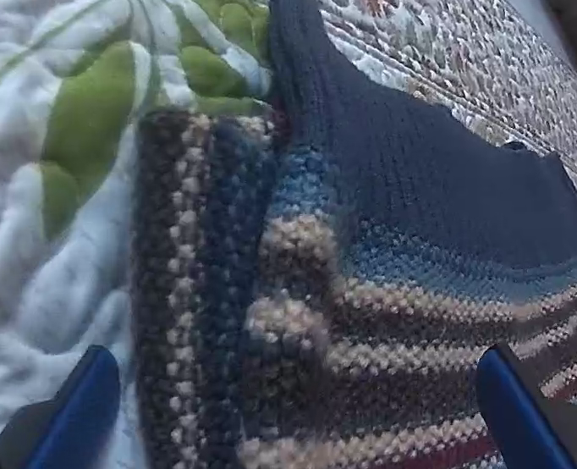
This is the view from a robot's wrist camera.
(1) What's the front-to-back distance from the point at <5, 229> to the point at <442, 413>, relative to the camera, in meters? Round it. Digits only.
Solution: 0.05
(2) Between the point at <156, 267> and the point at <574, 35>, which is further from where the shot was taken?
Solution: point at <574, 35>
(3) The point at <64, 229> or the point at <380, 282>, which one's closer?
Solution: point at <64, 229>
